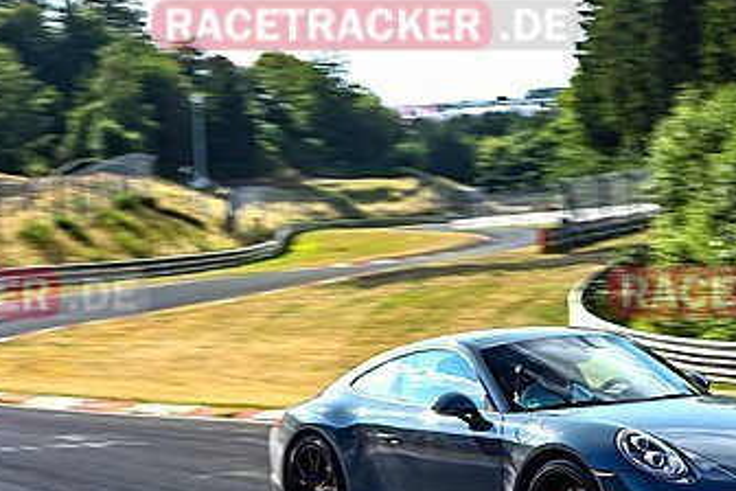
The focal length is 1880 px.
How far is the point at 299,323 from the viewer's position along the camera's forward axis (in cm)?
4075

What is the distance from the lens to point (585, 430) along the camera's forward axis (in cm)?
905

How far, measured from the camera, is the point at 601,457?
886cm

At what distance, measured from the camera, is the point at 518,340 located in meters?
10.2

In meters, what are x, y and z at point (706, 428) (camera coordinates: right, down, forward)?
(1.64, 0.89, 9.07)

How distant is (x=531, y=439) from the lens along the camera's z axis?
9273 mm

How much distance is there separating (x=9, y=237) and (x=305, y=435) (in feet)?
179

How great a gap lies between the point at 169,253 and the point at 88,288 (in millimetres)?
14143

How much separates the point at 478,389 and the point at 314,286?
4121 cm

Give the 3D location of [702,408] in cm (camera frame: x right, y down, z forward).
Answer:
(169, 83, 948)

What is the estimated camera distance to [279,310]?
145 feet

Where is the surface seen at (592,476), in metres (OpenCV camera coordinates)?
(1.06, 1.09, 8.84)

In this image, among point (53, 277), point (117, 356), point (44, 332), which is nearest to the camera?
point (117, 356)

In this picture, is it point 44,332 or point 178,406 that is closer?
point 178,406

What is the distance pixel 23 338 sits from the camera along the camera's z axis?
39.2 meters

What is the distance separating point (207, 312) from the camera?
44.3 m

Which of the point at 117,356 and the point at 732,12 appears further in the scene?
the point at 732,12

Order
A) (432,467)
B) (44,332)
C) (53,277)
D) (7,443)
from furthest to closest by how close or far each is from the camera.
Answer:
(53,277)
(44,332)
(7,443)
(432,467)

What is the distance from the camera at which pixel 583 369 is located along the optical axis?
9.93m

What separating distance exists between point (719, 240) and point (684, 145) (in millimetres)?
5895

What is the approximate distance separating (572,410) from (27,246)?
184 ft

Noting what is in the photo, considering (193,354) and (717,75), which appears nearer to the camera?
(193,354)

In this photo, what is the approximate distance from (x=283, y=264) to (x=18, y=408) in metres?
45.3
